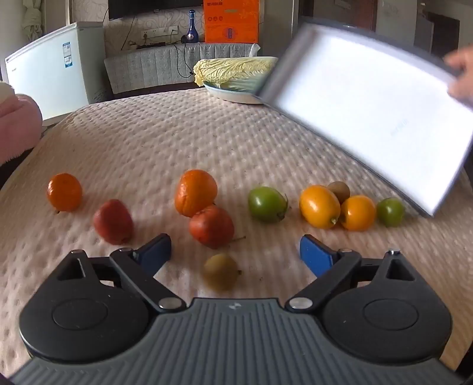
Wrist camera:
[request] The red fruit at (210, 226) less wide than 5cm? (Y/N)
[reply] Y.
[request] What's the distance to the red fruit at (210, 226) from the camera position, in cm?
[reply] 14.7cm.
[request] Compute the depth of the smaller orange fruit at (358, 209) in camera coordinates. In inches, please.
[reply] 6.2in.
